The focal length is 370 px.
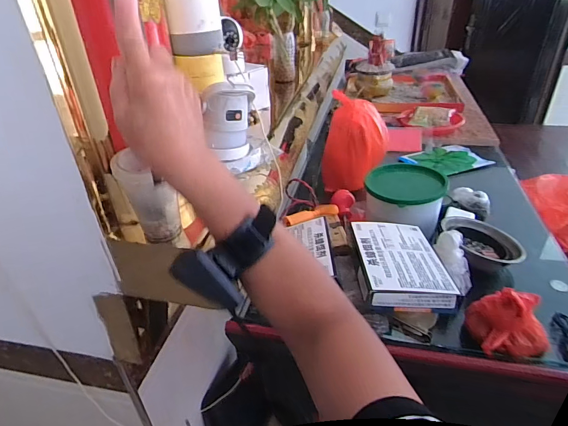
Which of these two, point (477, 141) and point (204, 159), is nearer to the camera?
point (204, 159)

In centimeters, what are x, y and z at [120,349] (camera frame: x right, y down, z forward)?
(-25.6, 21.4, 58.2)

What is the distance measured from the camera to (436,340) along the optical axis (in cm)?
53.2

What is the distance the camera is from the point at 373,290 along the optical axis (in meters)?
0.450

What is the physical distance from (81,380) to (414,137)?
0.894 metres

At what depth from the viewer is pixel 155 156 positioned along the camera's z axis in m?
0.304

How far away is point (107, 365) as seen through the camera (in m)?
0.623

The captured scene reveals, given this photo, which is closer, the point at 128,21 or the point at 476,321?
the point at 128,21

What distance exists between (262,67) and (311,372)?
666mm

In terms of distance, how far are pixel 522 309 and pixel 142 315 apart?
63.8 centimetres

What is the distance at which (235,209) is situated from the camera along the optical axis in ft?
1.097

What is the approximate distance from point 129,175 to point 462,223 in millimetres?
527

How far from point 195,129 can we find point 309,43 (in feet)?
4.631

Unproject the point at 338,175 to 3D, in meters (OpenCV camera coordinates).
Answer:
(0.118, -0.081, 0.807)

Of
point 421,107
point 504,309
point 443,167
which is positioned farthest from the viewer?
point 421,107

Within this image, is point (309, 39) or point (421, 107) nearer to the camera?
point (421, 107)

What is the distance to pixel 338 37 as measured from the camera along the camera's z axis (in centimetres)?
165.8

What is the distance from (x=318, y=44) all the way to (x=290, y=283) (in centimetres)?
138.3

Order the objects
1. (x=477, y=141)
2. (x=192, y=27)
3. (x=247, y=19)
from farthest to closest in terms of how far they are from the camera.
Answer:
(x=247, y=19)
(x=477, y=141)
(x=192, y=27)

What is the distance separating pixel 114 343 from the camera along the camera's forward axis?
22.76 inches

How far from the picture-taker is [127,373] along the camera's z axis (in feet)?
2.072

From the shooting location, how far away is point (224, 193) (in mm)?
330

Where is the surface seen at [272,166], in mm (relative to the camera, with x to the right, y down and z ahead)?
(-19, -80, 646)
